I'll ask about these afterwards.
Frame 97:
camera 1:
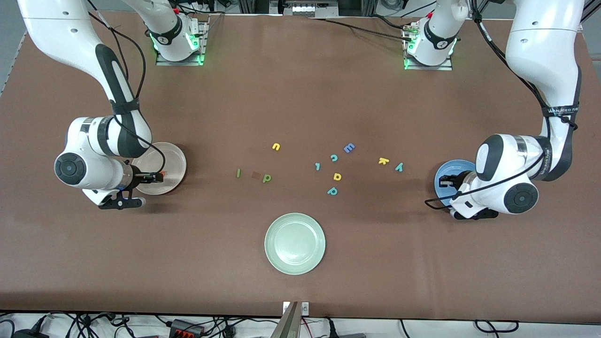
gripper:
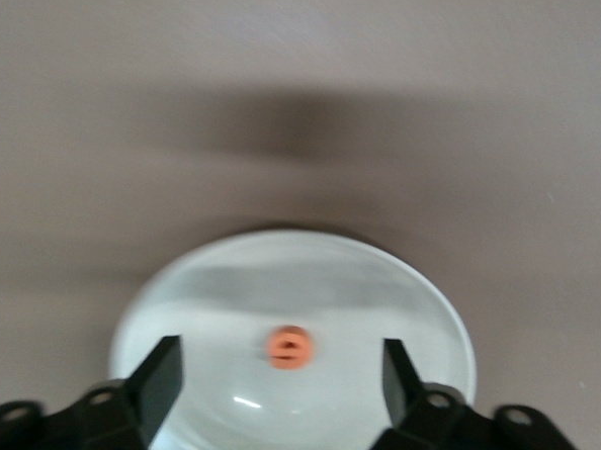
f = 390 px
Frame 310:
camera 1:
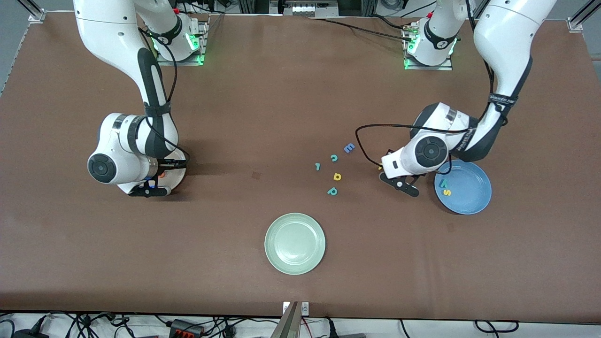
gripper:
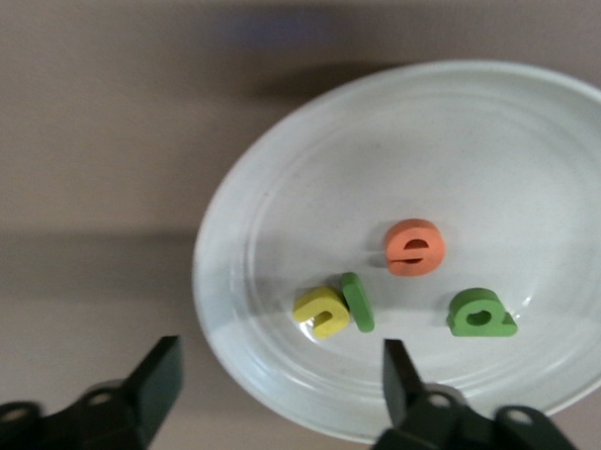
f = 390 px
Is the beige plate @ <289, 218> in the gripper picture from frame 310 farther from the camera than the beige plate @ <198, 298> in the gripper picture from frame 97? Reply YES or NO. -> NO
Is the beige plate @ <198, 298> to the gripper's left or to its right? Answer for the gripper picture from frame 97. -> left
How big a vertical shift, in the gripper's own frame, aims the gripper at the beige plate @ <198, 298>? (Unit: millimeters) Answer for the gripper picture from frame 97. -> up: 3
